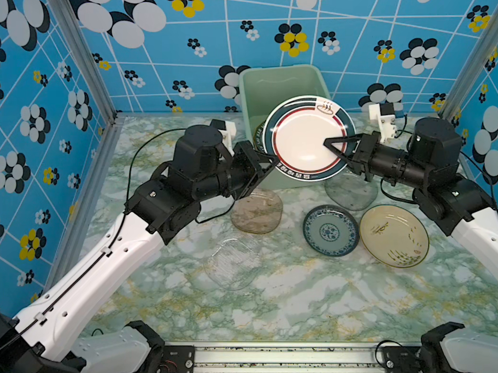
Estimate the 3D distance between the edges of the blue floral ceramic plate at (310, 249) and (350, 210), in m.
0.159
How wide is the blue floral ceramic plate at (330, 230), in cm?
14.3
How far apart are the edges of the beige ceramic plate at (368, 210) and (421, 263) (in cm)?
18.1
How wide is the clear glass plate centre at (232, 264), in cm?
13.1
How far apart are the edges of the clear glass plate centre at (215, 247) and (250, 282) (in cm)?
12.6
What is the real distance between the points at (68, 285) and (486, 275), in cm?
92.8
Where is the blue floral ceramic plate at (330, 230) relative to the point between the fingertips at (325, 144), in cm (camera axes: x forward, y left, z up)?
25.9, -6.6, -23.3
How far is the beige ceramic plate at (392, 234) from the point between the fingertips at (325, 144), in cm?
41.5
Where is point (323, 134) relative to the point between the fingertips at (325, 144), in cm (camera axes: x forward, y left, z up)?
0.8, 0.1, 1.9
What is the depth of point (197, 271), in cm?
88.6
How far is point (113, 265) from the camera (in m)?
0.440
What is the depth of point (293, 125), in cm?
71.8
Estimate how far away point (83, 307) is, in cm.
41.6
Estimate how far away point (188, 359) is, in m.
0.755
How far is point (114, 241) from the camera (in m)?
0.456
